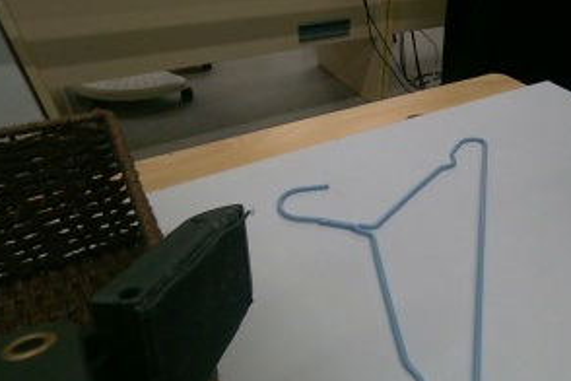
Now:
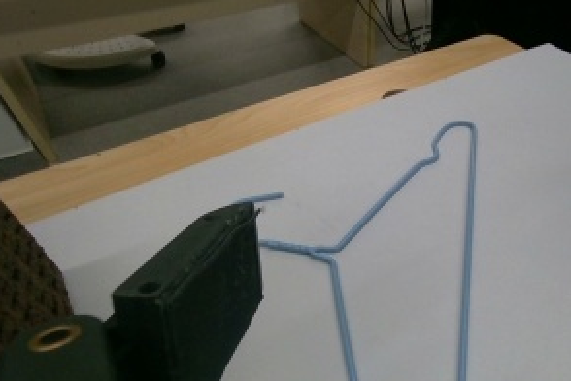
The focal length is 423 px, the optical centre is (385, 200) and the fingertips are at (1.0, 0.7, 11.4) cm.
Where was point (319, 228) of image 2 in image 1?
[359, 211]
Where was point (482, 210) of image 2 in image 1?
[493, 205]
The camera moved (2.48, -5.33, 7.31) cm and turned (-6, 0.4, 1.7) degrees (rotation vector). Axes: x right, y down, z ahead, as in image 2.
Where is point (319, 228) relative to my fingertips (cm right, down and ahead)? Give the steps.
Match in image 1: (359, 211)
Lens distortion: small
With the camera's turn undone = (359, 211) rotated by (6, -0.4, -1.7) degrees = (356, 167)
Parallax in y = 167 - 228 = -61 px
Pixels from centre = 167 - 200 = -33 px
Depth = (focal length × move down - pixels from centre × move ahead) / parallax = (423 × (-5.33) - (-33) × 7.31) / (-61) = (-2254.59 - (-241.23)) / (-61) = -2013.36 / (-61) = 33.0 cm
Right of the camera = (x - centre x) × depth / focal length = (319 - 385) × 33.0 / 423 = -5.1 cm
Down from the camera = (y - centre y) × depth / focal length = (228 - 200) × 33.0 / 423 = 2.2 cm
Offset = (right, down, depth) - fingertips = (-5.1, 2.2, 33.0) - (1.0, 0.7, 11.4) = (-6.1, 1.5, 21.6) cm
Between the fingers? no
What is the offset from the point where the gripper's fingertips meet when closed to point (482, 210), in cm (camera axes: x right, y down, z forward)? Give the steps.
Match in image 1: (493, 205)
Lens distortion: small
With the camera's turn undone = (493, 205) rotated by (6, -0.4, -1.7) degrees = (490, 157)
Parallax in y = 157 - 210 = -53 px
Pixels from centre = 157 - 200 = -43 px
Depth = (focal length × move down - pixels from centre × move ahead) / parallax = (423 × (-5.33) - (-43) × 7.31) / (-53) = (-2254.59 - (-314.33)) / (-53) = -1940.26 / (-53) = 36.6 cm
Right of the camera = (x - centre x) × depth / focal length = (482 - 385) × 36.6 / 423 = 8.4 cm
Down from the camera = (y - centre y) × depth / focal length = (210 - 200) × 36.6 / 423 = 0.9 cm
Offset = (right, down, depth) - fingertips = (8.4, 0.9, 36.6) - (1.0, 0.7, 11.4) = (7.4, 0.2, 25.2) cm
Between the fingers? no
